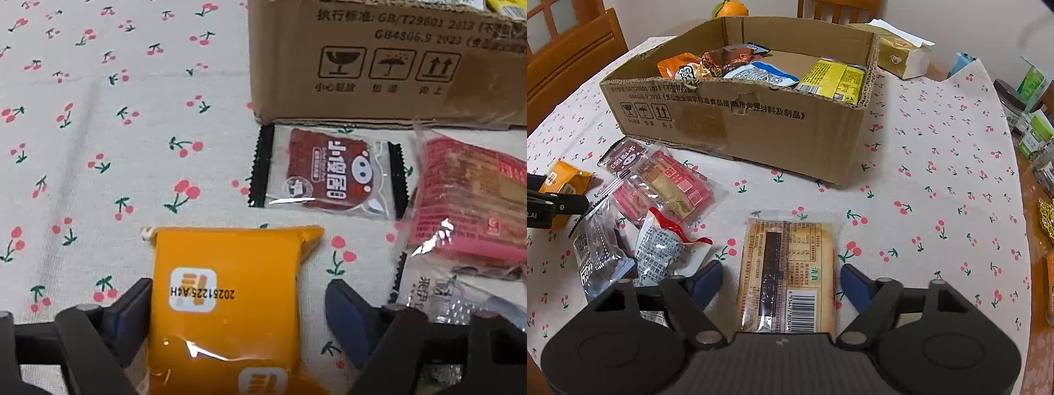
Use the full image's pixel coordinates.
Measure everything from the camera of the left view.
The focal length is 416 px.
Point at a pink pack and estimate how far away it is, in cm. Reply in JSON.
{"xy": [478, 199], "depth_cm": 16.3}
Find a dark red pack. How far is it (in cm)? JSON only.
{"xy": [327, 172], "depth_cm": 18.9}
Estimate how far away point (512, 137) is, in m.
0.211
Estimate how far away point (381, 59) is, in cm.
17.2
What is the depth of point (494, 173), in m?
0.170
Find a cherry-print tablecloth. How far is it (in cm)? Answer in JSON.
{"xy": [53, 66], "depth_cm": 23.9}
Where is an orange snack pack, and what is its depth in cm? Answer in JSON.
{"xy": [226, 305], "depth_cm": 13.1}
